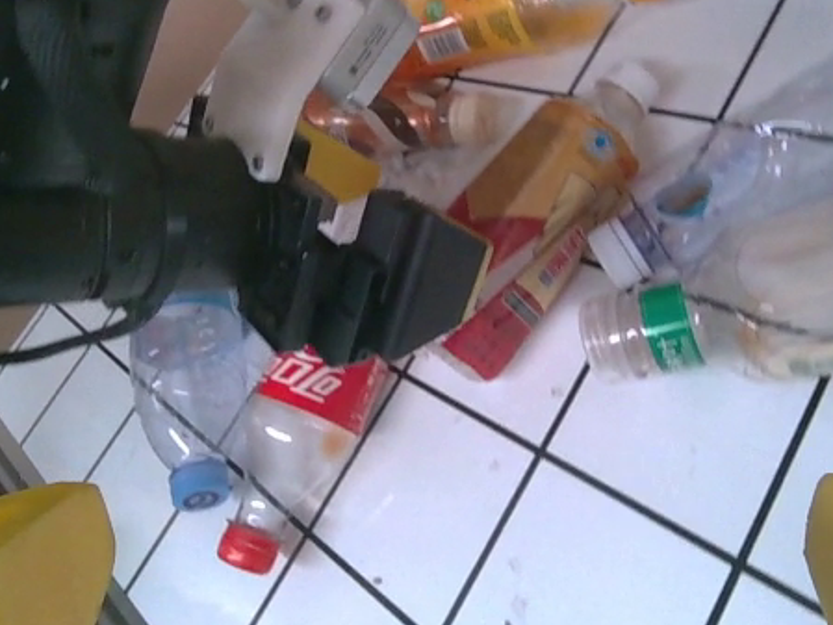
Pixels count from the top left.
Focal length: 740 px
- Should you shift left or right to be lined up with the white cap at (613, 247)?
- Right
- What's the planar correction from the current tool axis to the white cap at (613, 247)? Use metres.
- Right by 0.077 m, down by 0.080 m
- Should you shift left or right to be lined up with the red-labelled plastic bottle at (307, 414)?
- Left
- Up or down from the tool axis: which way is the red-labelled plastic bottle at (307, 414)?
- Down
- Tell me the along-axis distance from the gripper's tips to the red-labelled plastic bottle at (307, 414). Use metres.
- 0.227 m
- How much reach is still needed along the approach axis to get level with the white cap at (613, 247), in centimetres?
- 23.8 cm
